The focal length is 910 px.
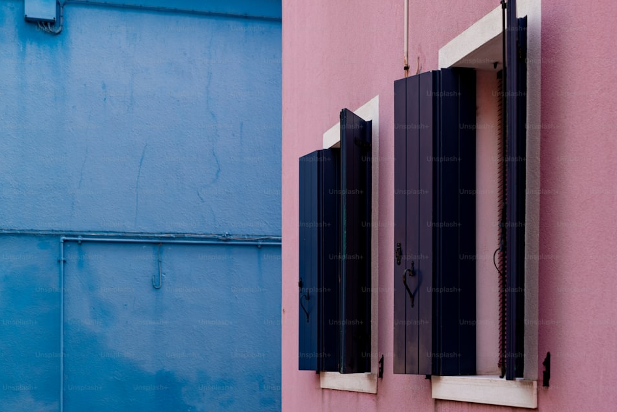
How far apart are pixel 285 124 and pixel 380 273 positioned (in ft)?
9.75

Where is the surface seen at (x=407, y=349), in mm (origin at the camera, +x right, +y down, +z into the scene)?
(529, 768, 4847)

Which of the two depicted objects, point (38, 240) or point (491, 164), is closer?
point (491, 164)

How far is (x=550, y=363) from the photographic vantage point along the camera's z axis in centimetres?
366

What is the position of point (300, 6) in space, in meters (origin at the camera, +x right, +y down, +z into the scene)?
(-0.07, -1.76, 8.00)

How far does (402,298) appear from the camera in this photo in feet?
16.2

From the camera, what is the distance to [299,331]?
7.25 m

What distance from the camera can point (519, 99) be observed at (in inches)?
150

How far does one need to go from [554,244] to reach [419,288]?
1.16m

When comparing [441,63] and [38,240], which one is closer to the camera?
[441,63]

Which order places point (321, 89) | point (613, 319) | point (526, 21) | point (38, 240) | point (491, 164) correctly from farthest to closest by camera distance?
1. point (38, 240)
2. point (321, 89)
3. point (491, 164)
4. point (526, 21)
5. point (613, 319)

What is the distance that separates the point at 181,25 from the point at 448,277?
8.38 meters

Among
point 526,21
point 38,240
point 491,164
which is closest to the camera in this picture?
point 526,21

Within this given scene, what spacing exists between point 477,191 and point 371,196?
144 cm

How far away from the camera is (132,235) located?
11.7 meters

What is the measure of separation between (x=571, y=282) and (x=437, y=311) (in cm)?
112

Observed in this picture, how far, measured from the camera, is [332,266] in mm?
6618

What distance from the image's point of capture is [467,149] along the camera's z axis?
4.64 meters

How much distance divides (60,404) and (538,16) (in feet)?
29.4

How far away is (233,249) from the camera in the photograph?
12.1 m

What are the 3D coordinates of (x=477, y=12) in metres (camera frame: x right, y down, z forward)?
(0.84, -0.96, 4.50)

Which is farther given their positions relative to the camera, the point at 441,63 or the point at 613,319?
the point at 441,63

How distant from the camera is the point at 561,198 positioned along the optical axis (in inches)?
143
